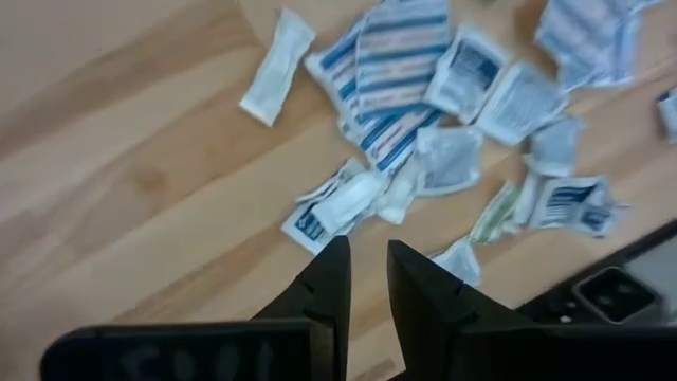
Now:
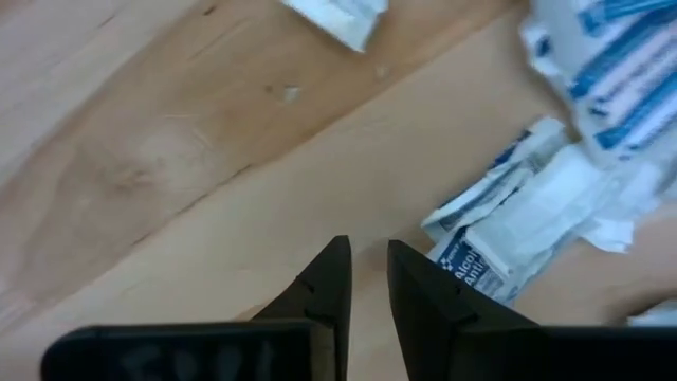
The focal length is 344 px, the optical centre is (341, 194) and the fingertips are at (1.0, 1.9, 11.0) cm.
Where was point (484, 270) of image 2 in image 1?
[321, 231]
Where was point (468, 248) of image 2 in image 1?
[313, 217]
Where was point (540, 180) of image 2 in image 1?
[348, 185]
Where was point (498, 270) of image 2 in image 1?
[329, 231]
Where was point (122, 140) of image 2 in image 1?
[154, 160]
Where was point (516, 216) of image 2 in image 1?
[336, 202]
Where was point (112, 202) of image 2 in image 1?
[138, 196]
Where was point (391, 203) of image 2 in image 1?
[282, 192]
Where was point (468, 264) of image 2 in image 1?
[313, 226]
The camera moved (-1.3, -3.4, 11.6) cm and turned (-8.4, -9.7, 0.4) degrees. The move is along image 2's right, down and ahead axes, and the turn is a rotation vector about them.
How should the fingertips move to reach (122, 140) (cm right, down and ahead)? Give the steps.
Same point in image 1: (154, 160)
Lens distortion: small
Corrected for the turn = (154, 160) rotated by (8.4, 9.7, -0.4) degrees = (220, 113)
Parallax in x = 220 − 122 = 98 px
Pixels from centre = 220 − 341 = -121 px
Depth = (focal length × move right − pixels from centre × move ahead) / parallax = (344 × (-1.3) − (-121) × 11.6) / 98 = (-447.2 − (-1403.6)) / 98 = 956.4 / 98 = 9.8 cm
Right of the camera = (x − centre x) × depth / focal length = (122 − 341) × 9.8 / 344 = -6.2 cm
Down from the camera = (y − centre y) × depth / focal length = (140 − 194) × 9.8 / 344 = -1.5 cm
From the fingertips = (right, down, depth) − fingertips = (-6.2, -1.5, 9.8) − (1.0, 1.9, 11.0) = (-7.2, -3.4, -1.2) cm
Would closing now pinch that exact spot? no
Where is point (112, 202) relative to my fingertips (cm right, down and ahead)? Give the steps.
Same point in image 1: (138, 196)
Lens distortion: small
Corrected for the turn = (138, 196) rotated by (8.4, 9.7, -0.4) degrees = (208, 148)
Parallax in x = 208 − 112 = 96 px
Pixels from centre = 208 − 341 = -133 px
Depth = (focal length × move right − pixels from centre × move ahead) / parallax = (344 × (-1.3) − (-133) × 11.6) / 96 = (-447.2 − (-1542.8)) / 96 = 1095.6 / 96 = 11.4 cm
Right of the camera = (x − centre x) × depth / focal length = (112 − 341) × 11.4 / 344 = -7.6 cm
Down from the camera = (y − centre y) × depth / focal length = (202 − 194) × 11.4 / 344 = 0.3 cm
From the fingertips = (right, down, depth) − fingertips = (-7.6, 0.3, 11.4) − (1.0, 1.9, 11.0) = (-8.6, -1.6, 0.4) cm
Would closing now pinch that exact spot? no
